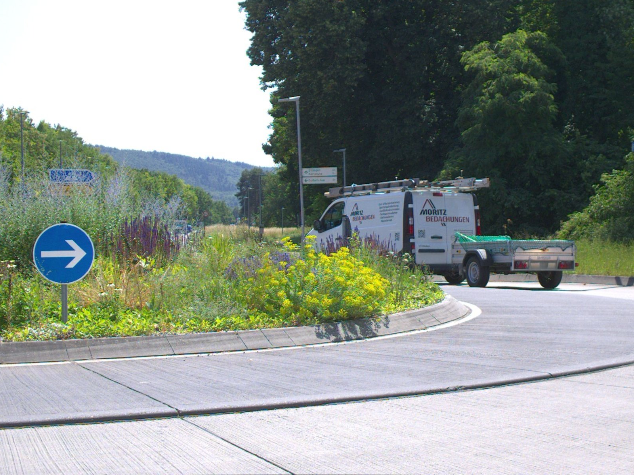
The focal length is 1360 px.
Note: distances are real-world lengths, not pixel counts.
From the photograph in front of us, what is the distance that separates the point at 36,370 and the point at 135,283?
3.50 m

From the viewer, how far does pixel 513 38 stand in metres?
57.1

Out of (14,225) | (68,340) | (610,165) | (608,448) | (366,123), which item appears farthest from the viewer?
(366,123)

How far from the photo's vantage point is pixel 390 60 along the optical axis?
61342 mm

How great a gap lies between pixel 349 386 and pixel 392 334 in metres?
3.79

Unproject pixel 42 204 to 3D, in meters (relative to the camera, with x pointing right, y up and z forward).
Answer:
(-3.36, 0.40, 16.59)

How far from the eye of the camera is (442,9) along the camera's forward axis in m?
60.0

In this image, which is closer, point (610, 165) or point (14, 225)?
point (14, 225)

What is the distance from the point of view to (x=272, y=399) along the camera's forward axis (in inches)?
389

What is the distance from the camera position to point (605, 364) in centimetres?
1191

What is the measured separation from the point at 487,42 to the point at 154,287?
4639cm

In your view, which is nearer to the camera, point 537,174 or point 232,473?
point 232,473

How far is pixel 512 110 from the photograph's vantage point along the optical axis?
5281 centimetres

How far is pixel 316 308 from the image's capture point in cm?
1386

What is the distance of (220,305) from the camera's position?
13.7 m

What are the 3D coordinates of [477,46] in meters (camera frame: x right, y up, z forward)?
(6.90, 8.15, 58.37)

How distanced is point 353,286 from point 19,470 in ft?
21.8

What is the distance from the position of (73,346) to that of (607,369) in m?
4.67

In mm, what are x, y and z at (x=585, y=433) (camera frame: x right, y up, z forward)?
(1740, -1261, 8821)

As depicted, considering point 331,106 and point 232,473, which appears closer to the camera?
point 232,473

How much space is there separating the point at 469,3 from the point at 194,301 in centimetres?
4746

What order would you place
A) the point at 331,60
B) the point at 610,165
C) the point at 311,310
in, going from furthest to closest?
the point at 331,60, the point at 610,165, the point at 311,310

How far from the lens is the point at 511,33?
187ft
